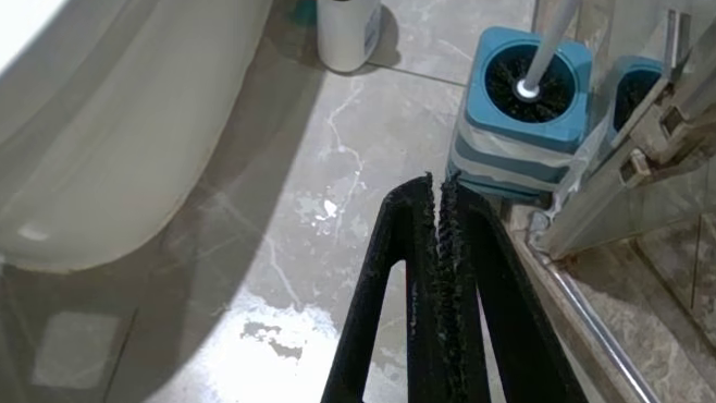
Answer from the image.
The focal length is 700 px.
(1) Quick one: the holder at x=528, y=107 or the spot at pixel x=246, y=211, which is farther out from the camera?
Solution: The spot at pixel x=246, y=211, by depth.
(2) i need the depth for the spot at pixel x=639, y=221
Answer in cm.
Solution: 60.3 cm.
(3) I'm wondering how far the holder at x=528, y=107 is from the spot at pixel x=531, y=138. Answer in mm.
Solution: ~35 mm
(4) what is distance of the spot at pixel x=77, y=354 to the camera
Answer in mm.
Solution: Estimated at 636 mm.
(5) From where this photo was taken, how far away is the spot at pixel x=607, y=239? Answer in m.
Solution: It's roughly 0.629 m from the lens.
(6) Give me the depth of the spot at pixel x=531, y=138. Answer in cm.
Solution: The spot at pixel x=531, y=138 sits about 56.4 cm away.
